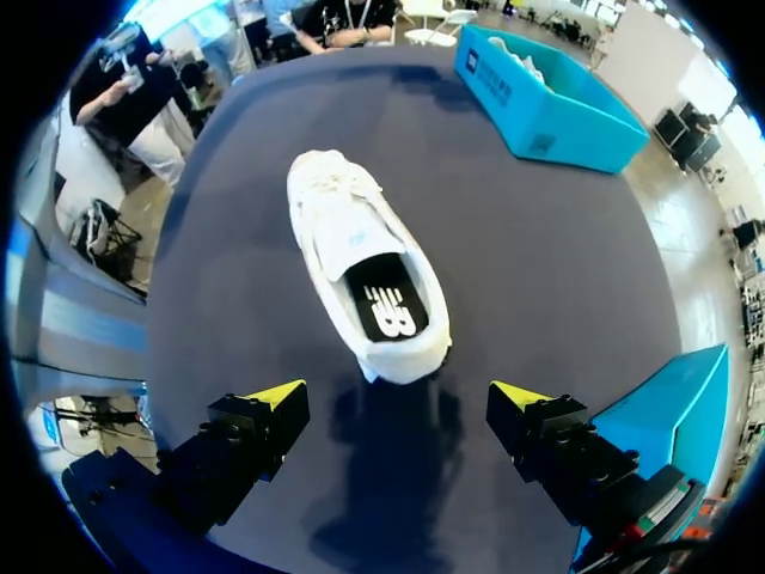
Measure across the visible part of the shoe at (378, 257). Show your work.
Physical size ≈ 8.3 cm
Endpoints: (316, 291), (414, 238)
Size in the image = √((414 − 316)² + (291 − 238)²) = 111 px
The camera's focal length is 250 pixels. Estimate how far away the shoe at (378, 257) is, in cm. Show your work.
Depth = focal length × physical size ÷ size in the image = 250 × 8.3 ÷ 111 = 18.7 cm
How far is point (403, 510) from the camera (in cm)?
20.4
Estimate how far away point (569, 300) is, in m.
0.27
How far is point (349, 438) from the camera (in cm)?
22.9
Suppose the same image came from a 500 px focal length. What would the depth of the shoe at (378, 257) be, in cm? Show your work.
Depth = focal length × physical size ÷ size in the image = 500 × 8.3 ÷ 111 = 37.4 cm
